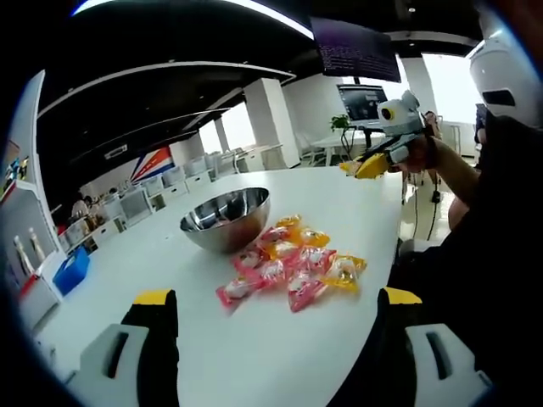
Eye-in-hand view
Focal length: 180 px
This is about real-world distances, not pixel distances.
point-to-point distance the spot at pixel [314, 128]–the spot at pixel [293, 281] = 499.4 cm
the spot at pixel [293, 281] depth (from camera) = 21.9 cm
the spot at pixel [277, 340] camera range = 16.0 cm
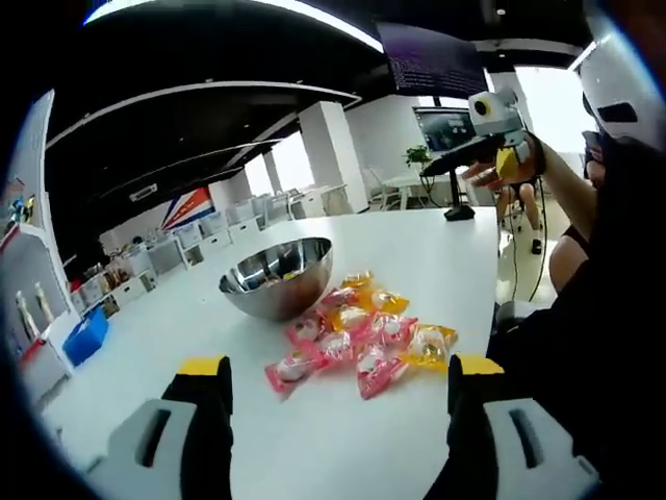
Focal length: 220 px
point-to-point distance the spot at pixel [330, 264]–the spot at pixel [235, 96] = 368.8 cm
the spot at pixel [436, 240] depth (from camera) = 47.4 cm
the spot at pixel [296, 93] camera range = 316.6 cm
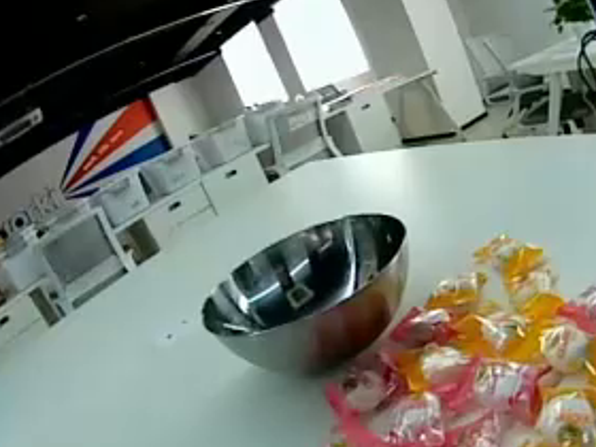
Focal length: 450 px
point-to-point distance the spot at pixel [343, 107]–the spot at pixel [348, 267] = 282.2 cm
the spot at pixel [348, 267] depth (from camera) = 45.2 cm
the spot at pixel [577, 24] camera range = 214.5 cm
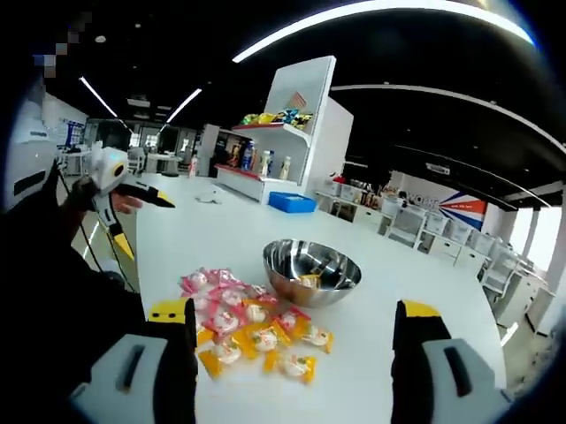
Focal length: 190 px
point-to-point distance the spot at pixel [322, 359]–the spot at pixel [285, 130] = 119.8 cm
the spot at pixel [285, 130] depth (from camera) = 113.6 cm
the spot at pixel [149, 264] camera range = 31.1 cm
